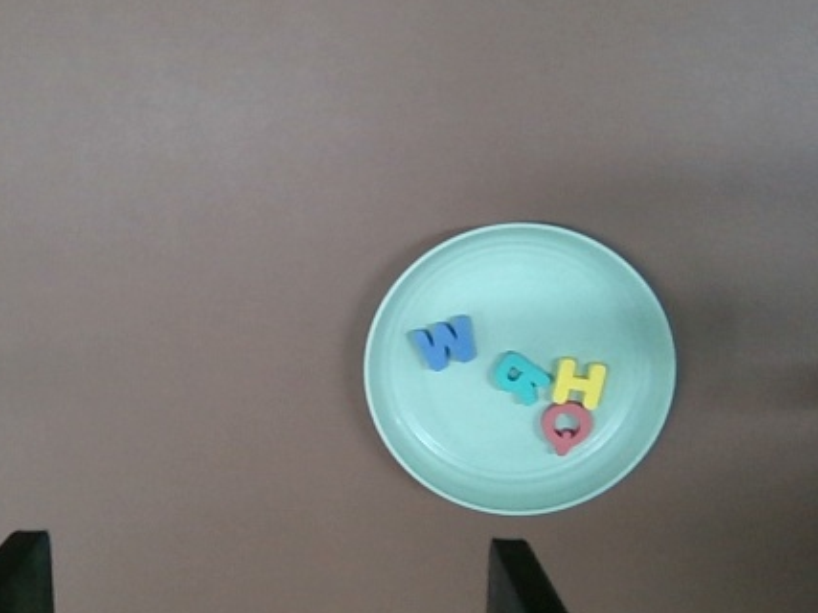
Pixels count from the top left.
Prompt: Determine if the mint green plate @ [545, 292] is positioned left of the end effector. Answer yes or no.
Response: No

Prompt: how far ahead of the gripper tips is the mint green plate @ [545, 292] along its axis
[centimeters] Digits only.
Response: 33.7

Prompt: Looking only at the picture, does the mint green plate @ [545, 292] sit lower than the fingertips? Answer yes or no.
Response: No

